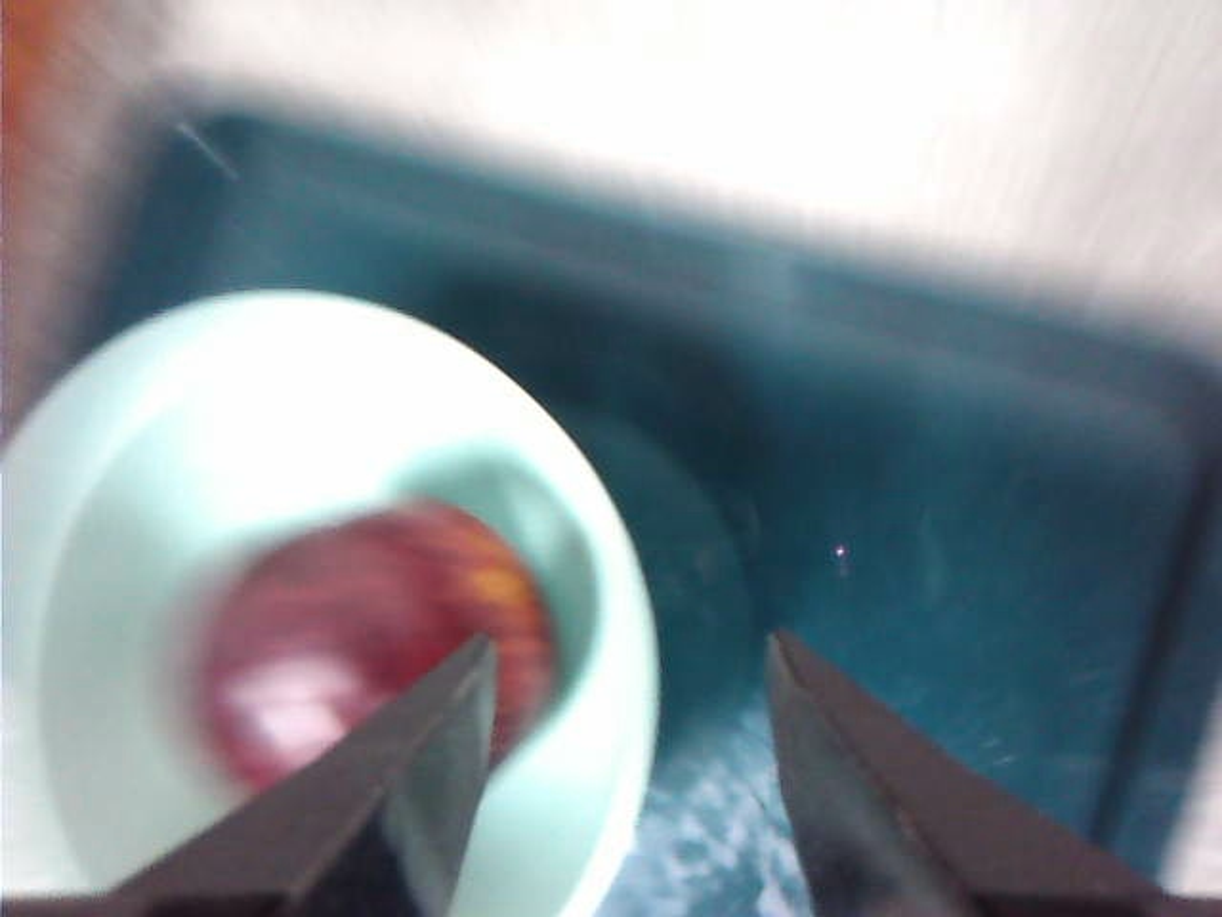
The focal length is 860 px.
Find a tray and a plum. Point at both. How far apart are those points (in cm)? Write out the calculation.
Tray: pixel (955, 537), depth: about 17.9 cm
Plum: pixel (365, 640), depth: about 14.7 cm
Difference across the image: about 11.4 cm
Depth difference = 17.9 - 14.7 = 3.2 cm
Total distance = sqrt(difference across the image^2 + depth difference^2) = sqrt(11.4^2 + 3.2^2) = 11.8 cm
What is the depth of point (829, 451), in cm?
18.7
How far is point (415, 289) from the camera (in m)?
0.216
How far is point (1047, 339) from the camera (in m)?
0.176
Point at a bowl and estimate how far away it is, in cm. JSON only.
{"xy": [134, 497], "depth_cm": 17.2}
